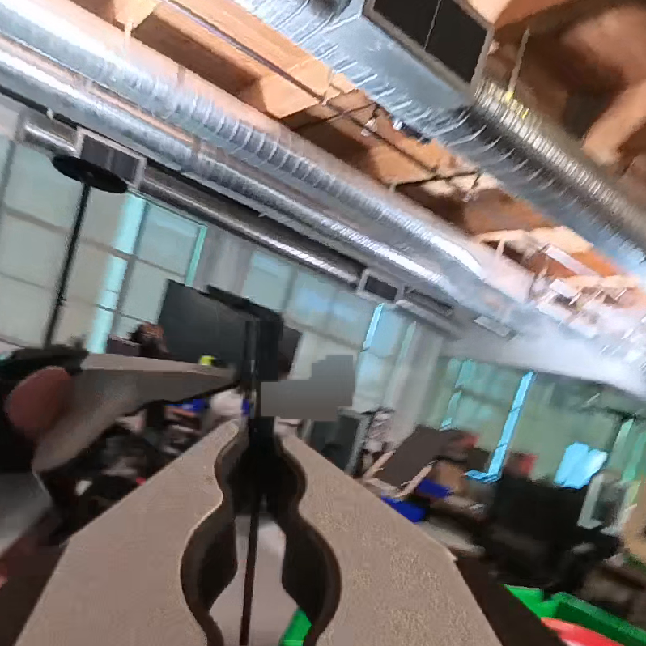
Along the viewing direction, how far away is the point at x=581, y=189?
4.06 m or so.
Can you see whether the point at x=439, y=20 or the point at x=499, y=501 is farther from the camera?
The point at x=499, y=501, by depth.
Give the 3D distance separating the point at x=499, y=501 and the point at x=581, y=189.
It's about 1.89 m.
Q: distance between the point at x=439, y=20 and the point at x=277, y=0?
approx 0.68 m
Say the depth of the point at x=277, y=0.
3.09 m.
